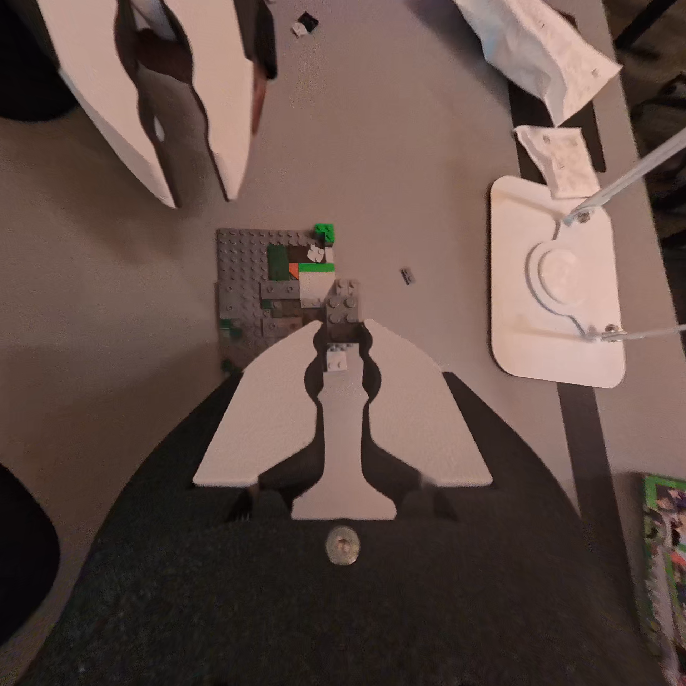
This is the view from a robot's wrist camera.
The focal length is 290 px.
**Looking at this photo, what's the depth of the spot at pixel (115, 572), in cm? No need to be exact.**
5 cm

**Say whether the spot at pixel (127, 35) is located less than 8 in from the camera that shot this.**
yep

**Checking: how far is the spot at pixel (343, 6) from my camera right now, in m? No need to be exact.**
0.32 m

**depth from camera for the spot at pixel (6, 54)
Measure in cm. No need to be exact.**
21 cm

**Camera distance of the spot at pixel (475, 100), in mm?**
340 mm

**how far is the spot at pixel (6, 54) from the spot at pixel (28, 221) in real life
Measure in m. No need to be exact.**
0.12 m

